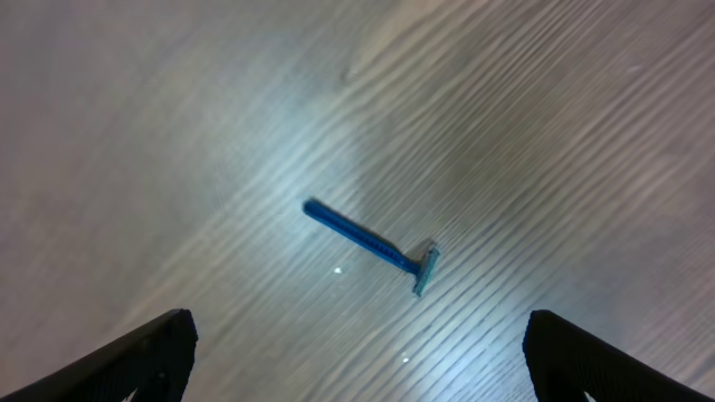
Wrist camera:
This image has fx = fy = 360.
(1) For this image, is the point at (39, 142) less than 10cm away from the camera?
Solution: nope
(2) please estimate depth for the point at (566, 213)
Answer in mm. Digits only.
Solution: 284
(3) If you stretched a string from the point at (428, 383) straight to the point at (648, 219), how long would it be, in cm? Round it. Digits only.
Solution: 22
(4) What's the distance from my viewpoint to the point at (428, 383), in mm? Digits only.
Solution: 307
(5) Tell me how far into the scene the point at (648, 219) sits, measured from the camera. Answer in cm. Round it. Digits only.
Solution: 28
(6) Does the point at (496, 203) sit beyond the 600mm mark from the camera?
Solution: nope
